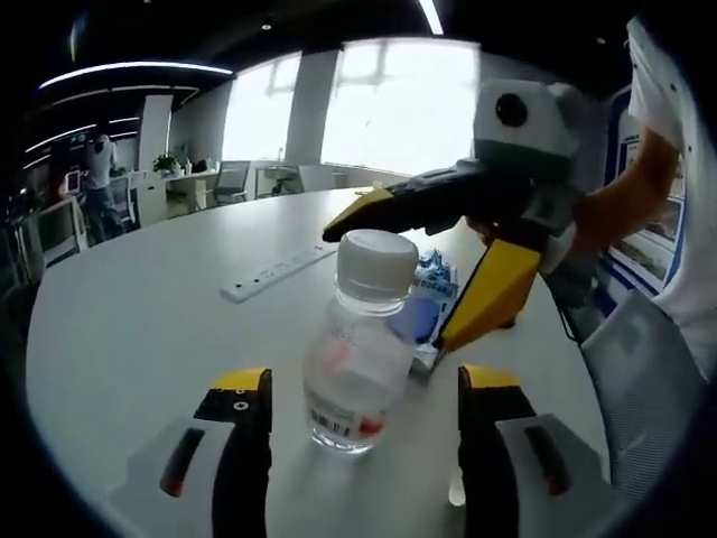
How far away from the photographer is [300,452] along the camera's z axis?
14.6cm

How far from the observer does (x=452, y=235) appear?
86.1cm

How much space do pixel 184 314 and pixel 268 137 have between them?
3.666m

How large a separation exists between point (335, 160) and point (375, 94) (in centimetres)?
100.6

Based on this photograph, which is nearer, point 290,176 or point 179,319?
point 179,319

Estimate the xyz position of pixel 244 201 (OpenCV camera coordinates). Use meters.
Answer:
(-1.294, -0.703, 2.225)

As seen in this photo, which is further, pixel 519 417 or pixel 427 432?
pixel 427 432

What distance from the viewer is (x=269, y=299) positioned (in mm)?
336

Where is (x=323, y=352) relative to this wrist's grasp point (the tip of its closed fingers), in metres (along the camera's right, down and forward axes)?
(-0.017, -0.011, -0.022)

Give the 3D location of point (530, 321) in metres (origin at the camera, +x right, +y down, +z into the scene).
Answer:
(0.326, 0.107, 0.375)

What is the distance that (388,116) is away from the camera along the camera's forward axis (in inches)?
91.63

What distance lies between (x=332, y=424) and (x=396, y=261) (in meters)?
0.101

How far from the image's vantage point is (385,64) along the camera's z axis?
2.070 m

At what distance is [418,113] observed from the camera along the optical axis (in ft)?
7.147

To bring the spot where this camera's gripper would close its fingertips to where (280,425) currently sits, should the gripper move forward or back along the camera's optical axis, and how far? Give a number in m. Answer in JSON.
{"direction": "forward", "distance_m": 0.041}

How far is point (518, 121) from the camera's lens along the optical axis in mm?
103

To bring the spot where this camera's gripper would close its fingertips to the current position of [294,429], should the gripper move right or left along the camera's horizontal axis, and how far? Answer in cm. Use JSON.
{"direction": "left", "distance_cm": 6.0}

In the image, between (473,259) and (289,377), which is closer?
(289,377)

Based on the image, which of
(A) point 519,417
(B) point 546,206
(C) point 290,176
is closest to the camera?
(A) point 519,417

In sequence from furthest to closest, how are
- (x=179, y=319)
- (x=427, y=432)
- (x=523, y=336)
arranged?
(x=523, y=336)
(x=179, y=319)
(x=427, y=432)

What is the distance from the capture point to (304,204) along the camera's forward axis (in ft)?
3.308

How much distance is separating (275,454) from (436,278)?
14.98 inches

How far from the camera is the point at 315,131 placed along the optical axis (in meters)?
2.689

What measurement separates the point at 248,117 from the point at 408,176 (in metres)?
2.968

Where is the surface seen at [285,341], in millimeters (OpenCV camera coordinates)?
(-98, 91, 266)

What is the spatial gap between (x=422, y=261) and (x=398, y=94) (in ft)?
8.456

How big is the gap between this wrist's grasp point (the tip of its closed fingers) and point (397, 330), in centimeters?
3.7
